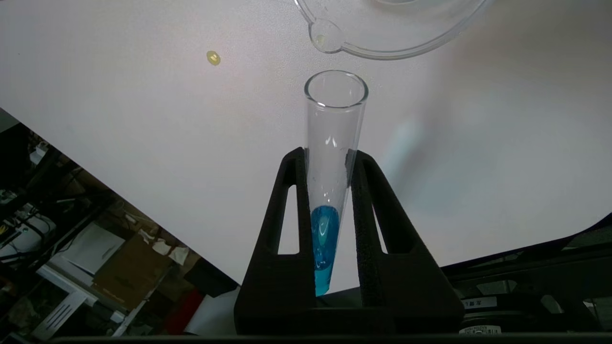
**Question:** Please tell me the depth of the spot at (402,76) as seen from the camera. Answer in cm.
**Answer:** 18.3 centimetres

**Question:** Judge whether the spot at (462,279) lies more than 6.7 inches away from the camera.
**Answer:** Yes

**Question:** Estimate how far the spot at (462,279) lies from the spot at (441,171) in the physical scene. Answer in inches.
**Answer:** 5.1 inches

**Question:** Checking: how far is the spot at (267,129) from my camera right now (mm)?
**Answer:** 248 millimetres

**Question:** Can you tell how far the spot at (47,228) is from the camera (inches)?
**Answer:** 85.1 inches

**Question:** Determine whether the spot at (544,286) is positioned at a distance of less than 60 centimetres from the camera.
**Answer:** Yes

